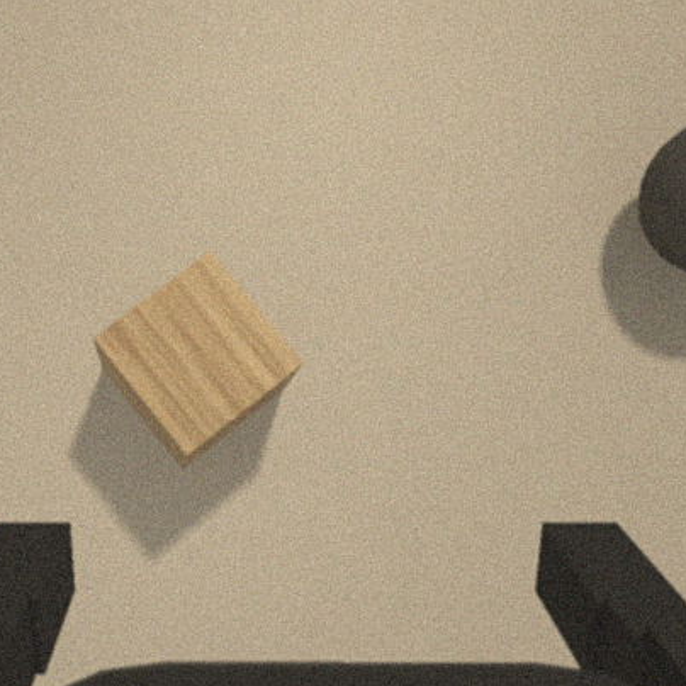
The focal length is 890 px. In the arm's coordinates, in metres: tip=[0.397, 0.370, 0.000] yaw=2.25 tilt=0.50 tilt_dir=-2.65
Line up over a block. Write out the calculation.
Block: pixel (196, 359)
Going straight down, the gripper lands at: (263, 556)
Gap right in the image ≈ -0.018 m
Gap up in the image ≈ 0.044 m
Image right, in the arm's axes = (cos(yaw), sin(yaw)) = (cos(2.25), sin(2.25)) = (-0.628, 0.778)
Image up, in the arm's axes = (-sin(yaw), cos(yaw)) = (-0.778, -0.628)
Move = gap right · image right + gap up · image up = -0.018 · (-0.628, 0.778) + 0.044 · (-0.778, -0.628) = (-0.023, -0.042) m
Goal = tip + move = (0.397, 0.370) + (-0.023, -0.042) = (0.374, 0.328) m
Length of the move = √((-0.023)² + (-0.042)²) = 0.048 m
Lined up already (within 0.02 m)? 0.048 ≥ 0.02, so no
